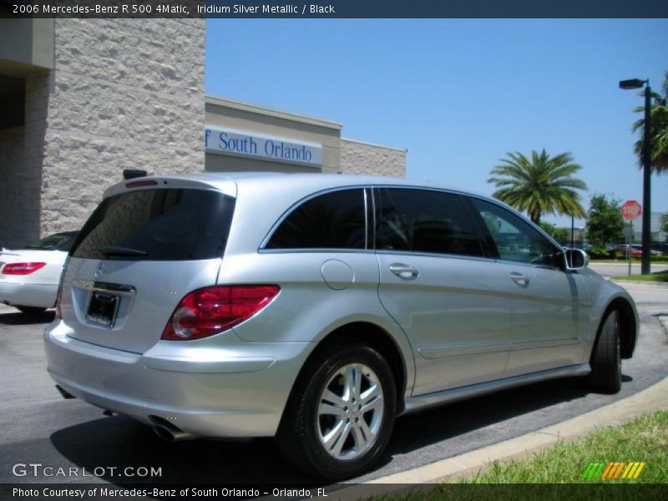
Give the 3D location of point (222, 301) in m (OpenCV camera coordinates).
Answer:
(-0.56, 0.25, 3.44)

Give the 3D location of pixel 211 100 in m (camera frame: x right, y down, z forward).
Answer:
(-3.47, -4.26, 19.48)

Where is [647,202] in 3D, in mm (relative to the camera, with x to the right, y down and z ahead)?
(11071, -1695, 24219)

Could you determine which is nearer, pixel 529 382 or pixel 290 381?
pixel 290 381

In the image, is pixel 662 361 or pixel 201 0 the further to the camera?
pixel 201 0

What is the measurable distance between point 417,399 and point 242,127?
17062 millimetres

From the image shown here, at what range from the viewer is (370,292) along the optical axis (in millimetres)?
3957

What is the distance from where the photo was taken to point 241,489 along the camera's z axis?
3744 millimetres

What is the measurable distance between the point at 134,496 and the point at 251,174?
1.93 metres

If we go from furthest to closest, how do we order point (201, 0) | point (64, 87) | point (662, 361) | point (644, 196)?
point (644, 196) → point (201, 0) → point (64, 87) → point (662, 361)

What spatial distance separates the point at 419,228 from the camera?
4531 millimetres

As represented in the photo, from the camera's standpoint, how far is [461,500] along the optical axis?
3336 millimetres

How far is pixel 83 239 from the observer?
4.46m

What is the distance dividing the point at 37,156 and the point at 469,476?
13.4 meters

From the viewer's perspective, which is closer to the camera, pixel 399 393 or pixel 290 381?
pixel 290 381

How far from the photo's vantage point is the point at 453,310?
14.6 feet

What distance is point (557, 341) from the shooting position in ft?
17.7

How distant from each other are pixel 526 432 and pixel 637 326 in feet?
7.15

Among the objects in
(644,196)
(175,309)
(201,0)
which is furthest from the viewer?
(644,196)

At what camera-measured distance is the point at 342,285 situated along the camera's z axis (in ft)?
12.6

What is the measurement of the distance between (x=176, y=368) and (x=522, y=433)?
2.70 meters

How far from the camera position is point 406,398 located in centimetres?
421

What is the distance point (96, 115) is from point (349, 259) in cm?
1299
